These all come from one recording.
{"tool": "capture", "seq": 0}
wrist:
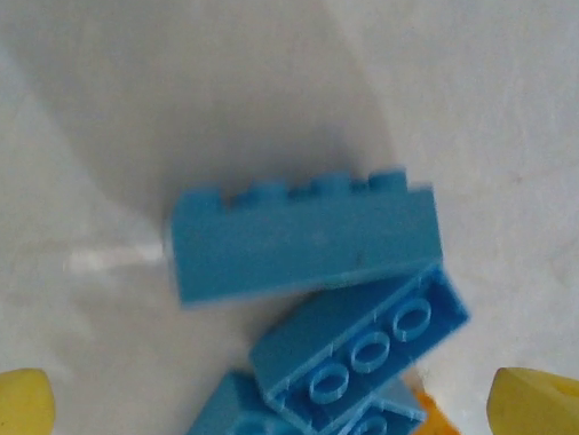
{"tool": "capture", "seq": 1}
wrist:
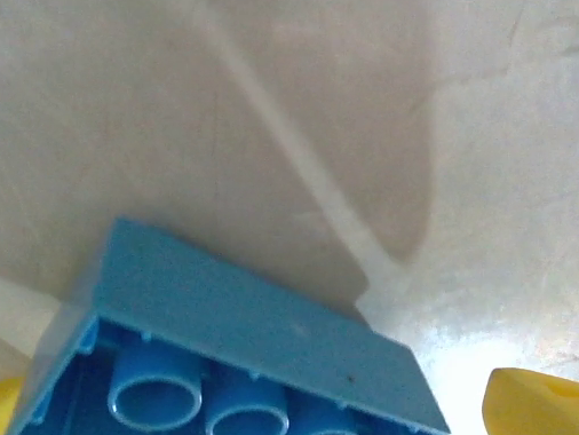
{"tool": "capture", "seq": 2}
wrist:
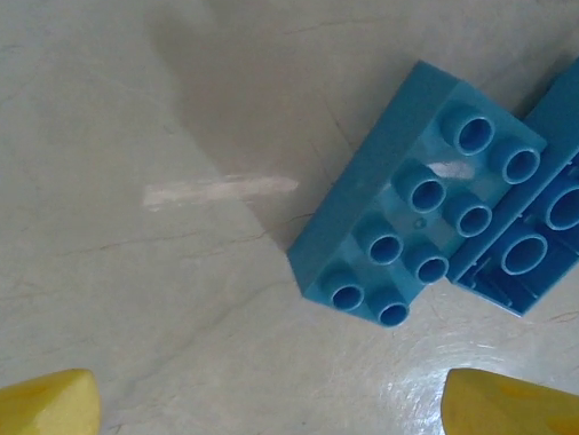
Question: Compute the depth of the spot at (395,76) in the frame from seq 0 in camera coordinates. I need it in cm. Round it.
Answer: 12 centimeters from the camera.

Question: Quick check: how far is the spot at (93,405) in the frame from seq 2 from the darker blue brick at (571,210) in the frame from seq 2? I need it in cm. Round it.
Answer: I'd say 12 centimeters.

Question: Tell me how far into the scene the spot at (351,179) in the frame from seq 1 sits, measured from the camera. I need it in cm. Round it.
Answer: It's 7 centimeters away.

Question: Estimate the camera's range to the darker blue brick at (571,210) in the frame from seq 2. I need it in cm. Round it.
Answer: Roughly 12 centimeters from the viewpoint.

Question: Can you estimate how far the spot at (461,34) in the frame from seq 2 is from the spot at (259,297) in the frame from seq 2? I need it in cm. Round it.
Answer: Around 9 centimeters.

